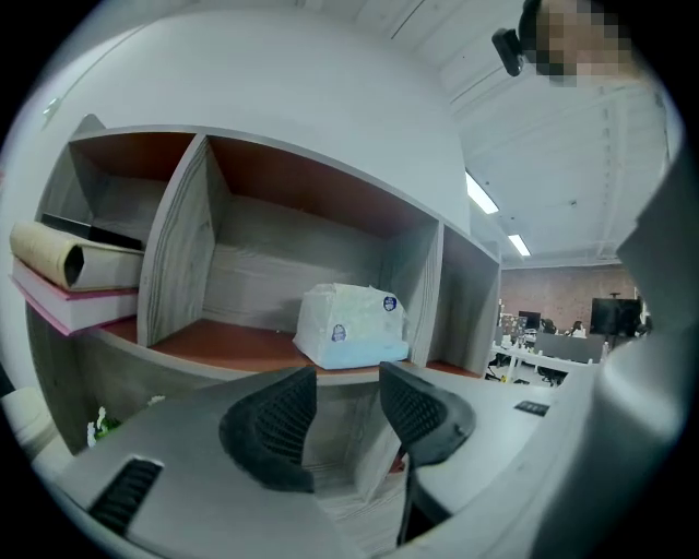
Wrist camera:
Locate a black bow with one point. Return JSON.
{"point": null}
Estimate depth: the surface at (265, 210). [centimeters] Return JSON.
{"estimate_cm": 24.1}
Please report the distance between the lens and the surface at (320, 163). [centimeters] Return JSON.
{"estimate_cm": 14.6}
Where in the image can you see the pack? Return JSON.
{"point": [352, 324]}
